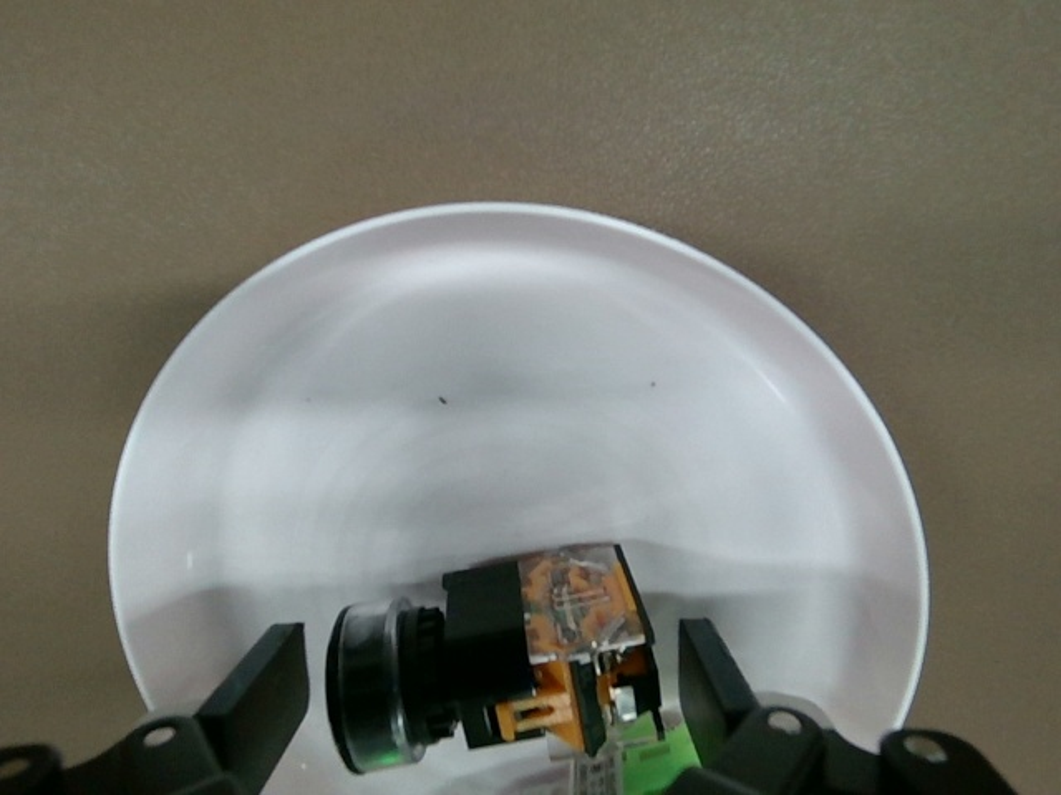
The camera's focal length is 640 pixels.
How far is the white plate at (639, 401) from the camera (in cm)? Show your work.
Physical size ≈ 17.8 cm
Edges: (109, 547), (892, 444)
Size in pixels = √((892 − 109)² + (547 − 444)²) = 790 px
Depth = focal length × physical size ÷ size in pixels = 640 × 17.8 ÷ 790 = 14.4 cm
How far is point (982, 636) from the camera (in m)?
0.158
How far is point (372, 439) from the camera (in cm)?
15.5
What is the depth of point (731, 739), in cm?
10.1
